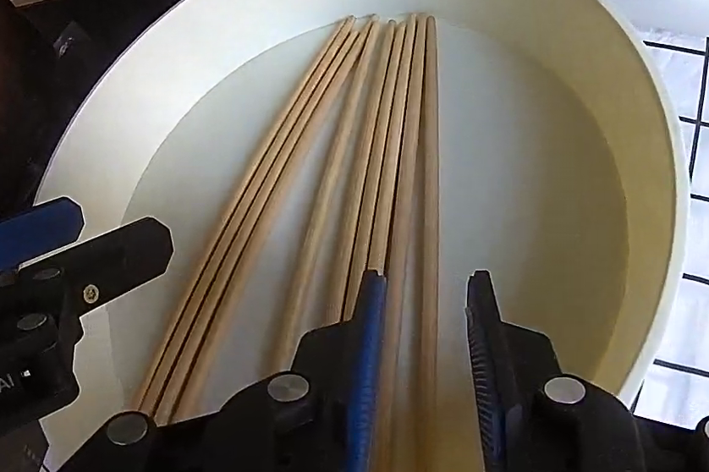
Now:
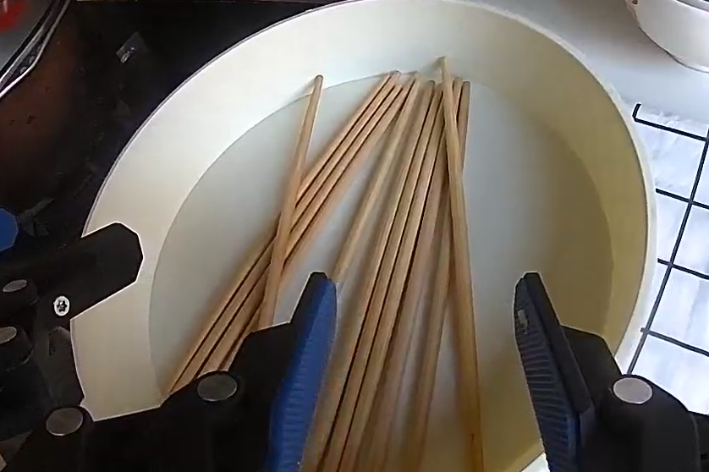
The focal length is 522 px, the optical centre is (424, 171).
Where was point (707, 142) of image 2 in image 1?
[707, 56]
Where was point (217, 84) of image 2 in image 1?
[156, 56]
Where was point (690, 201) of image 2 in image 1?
[698, 122]
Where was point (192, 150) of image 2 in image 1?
[137, 133]
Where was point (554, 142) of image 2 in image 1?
[538, 71]
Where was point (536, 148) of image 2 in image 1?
[519, 80]
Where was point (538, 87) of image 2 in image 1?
[513, 11]
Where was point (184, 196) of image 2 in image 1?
[134, 186]
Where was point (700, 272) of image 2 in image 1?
out of view
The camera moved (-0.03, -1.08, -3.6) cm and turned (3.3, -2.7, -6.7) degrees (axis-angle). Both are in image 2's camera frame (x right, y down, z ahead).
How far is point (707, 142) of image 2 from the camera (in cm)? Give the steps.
In image 1: (707, 56)
Lens distortion: too large to triangulate
Depth by eye ≈ 26.7 cm
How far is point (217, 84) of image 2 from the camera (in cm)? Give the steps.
In image 1: (156, 56)
Lens distortion: too large to triangulate
Depth by eye ≈ 30.8 cm
